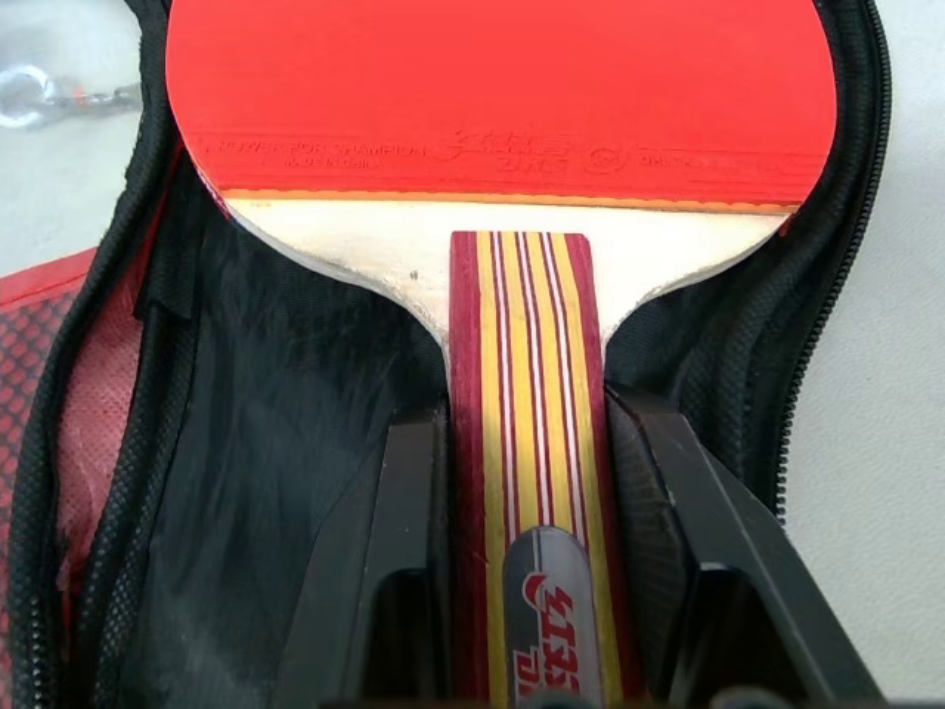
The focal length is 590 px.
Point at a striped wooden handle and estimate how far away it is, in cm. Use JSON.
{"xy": [542, 621], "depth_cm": 7.3}
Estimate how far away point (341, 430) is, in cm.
12.3
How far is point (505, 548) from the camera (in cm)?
7.7
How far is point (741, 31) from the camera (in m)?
0.123
